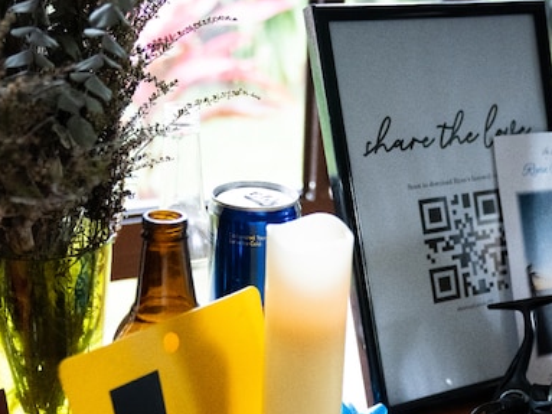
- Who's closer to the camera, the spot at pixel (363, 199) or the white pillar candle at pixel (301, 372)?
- the white pillar candle at pixel (301, 372)
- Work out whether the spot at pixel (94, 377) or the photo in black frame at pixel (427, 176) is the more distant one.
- the photo in black frame at pixel (427, 176)
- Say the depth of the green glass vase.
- 846 mm
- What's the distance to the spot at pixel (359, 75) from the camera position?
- 917 mm
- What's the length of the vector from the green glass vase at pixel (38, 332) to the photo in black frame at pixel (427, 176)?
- 294 mm
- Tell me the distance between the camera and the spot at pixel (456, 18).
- 958 mm
